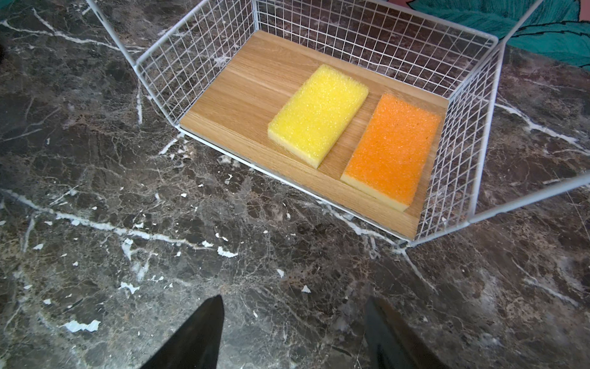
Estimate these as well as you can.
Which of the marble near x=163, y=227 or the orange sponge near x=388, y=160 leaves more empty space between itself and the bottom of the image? the orange sponge
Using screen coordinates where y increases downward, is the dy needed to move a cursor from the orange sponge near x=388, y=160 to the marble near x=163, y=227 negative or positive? positive
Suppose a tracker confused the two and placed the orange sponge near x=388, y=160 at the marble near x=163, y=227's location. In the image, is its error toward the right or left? left
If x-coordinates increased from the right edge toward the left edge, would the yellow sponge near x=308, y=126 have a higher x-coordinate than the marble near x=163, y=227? no
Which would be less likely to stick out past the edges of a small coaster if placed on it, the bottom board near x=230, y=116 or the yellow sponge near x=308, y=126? the yellow sponge
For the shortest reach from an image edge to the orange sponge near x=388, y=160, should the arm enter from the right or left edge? right
